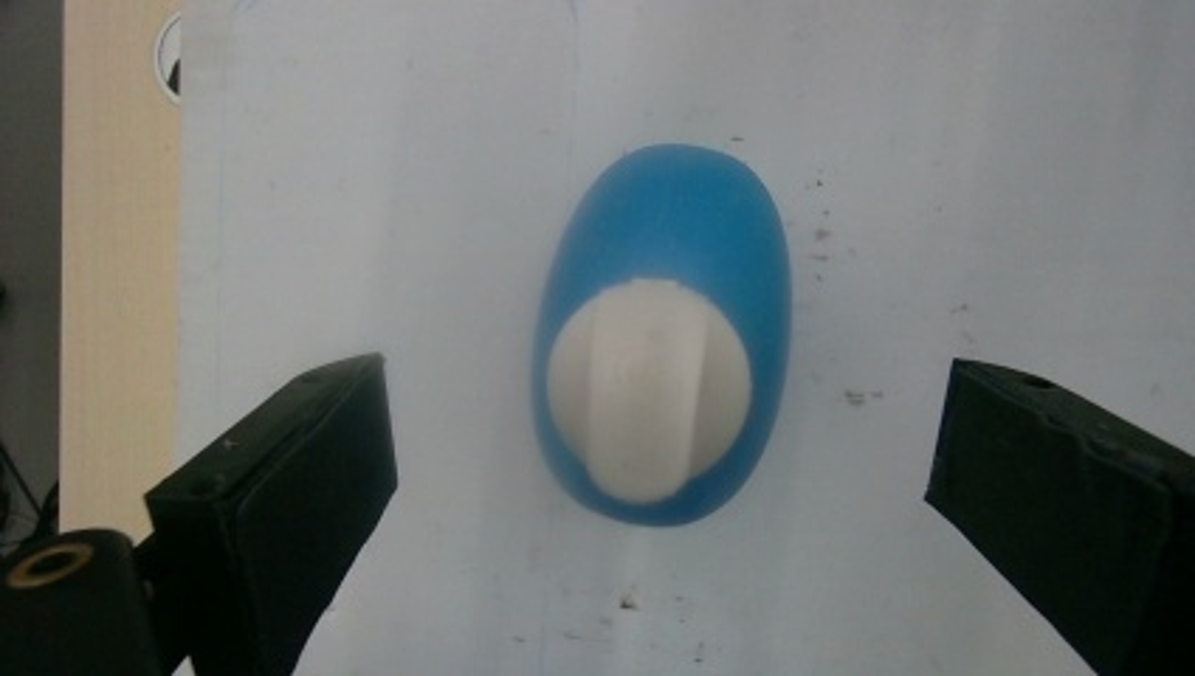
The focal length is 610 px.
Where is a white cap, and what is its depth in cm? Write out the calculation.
Position in the image: (649, 373)
Edge pixels: (586, 302), (708, 464)
Apparent size = √((708 - 586)² + (464 - 302)²) = 203 px
Physical size ≈ 3.2 cm
Distance = focal length · physical size / apparent size = 610 · 3.2 / 203 = 9.6 cm
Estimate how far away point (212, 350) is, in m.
0.313
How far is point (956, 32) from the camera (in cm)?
26.0
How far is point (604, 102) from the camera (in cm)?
28.1
